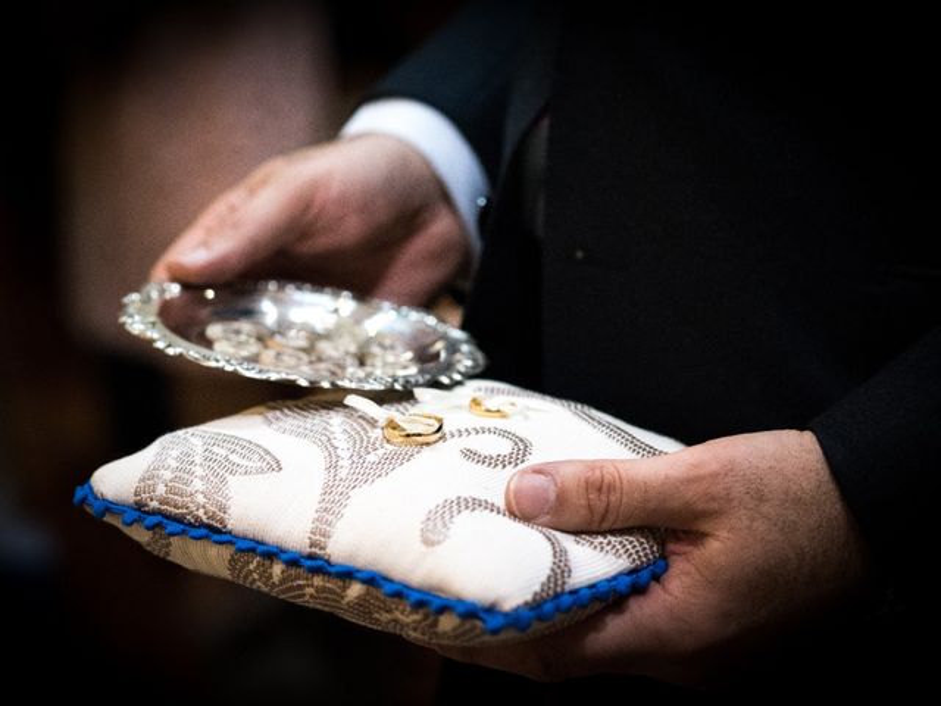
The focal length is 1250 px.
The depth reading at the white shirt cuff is 59.3 cm.
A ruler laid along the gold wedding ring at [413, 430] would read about 1.9 cm.
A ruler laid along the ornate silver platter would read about 14.6 cm.
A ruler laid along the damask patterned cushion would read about 17.5 cm.
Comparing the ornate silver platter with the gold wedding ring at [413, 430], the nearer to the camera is the gold wedding ring.
